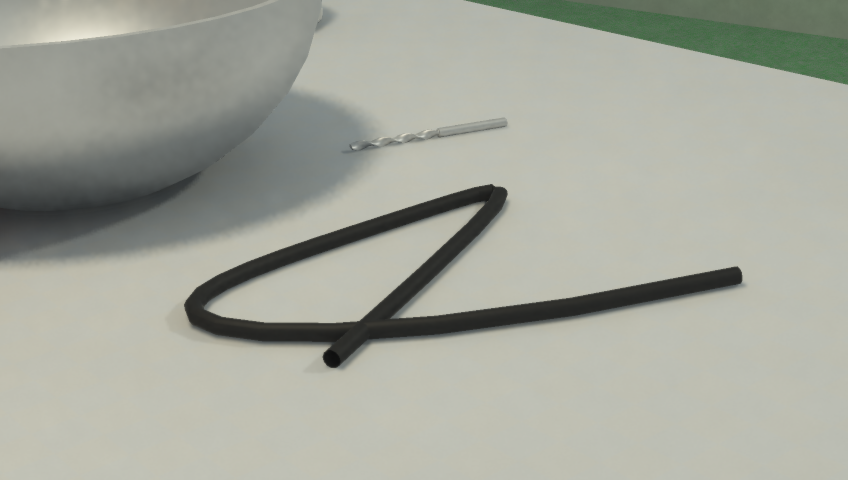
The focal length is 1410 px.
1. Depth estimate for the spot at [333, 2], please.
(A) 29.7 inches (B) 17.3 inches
A
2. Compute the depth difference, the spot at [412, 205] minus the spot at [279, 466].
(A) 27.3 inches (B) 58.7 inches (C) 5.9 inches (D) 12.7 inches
C
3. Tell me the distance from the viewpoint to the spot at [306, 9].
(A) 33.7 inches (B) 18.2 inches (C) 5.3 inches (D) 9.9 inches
B
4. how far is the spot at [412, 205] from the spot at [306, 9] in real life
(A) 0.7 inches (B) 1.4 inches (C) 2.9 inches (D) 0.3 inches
C
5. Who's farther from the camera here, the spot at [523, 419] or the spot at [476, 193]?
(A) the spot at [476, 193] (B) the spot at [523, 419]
A
